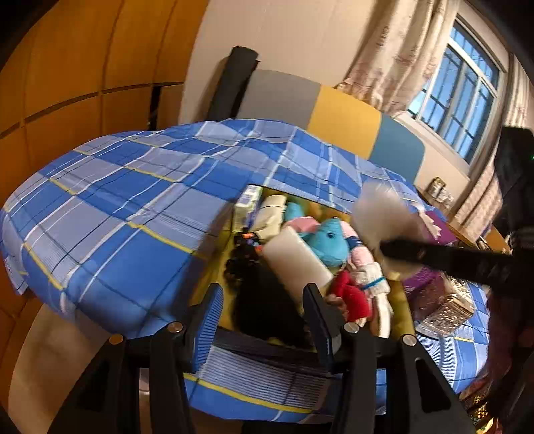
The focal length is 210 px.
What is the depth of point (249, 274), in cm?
24.2
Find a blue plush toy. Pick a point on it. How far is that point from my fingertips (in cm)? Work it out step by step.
Where the fingertips would meet: pixel (261, 286), depth ≈ 13.1 cm
Blue plush toy: pixel (327, 243), depth ≈ 27.6 cm
Forward = object depth - fingertip depth = 27.6 - 13.1 = 14.5 cm
Right of the fingertips ≈ 9.1 cm
Down from the fingertips ≈ -2.1 cm
Total distance = √(forward² + right² + down²) = √(14.5² + 9.1² + (-2.1)²) = 17.2 cm
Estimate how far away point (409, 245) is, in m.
0.12
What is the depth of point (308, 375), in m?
0.18
